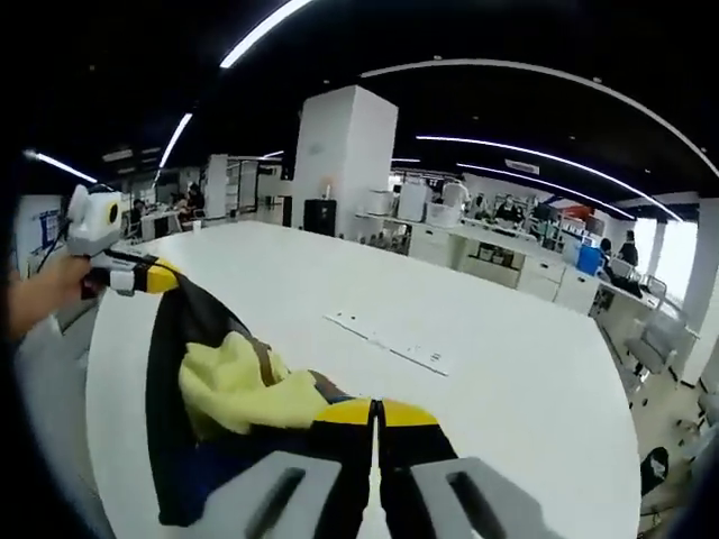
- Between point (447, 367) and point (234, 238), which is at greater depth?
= point (234, 238)
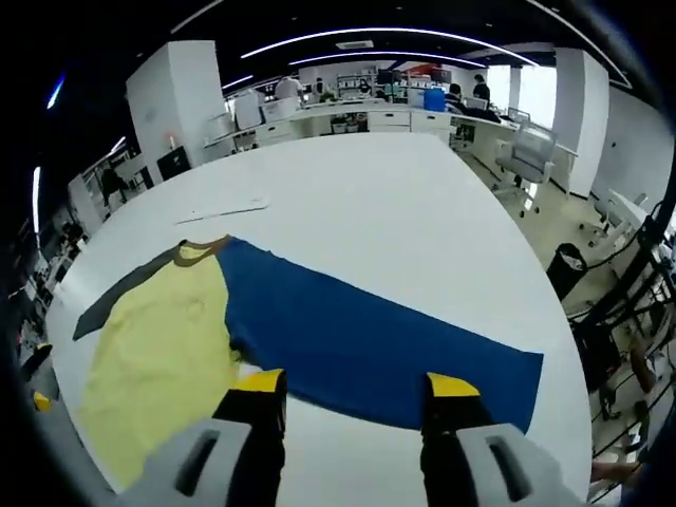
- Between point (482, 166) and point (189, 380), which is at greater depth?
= point (482, 166)
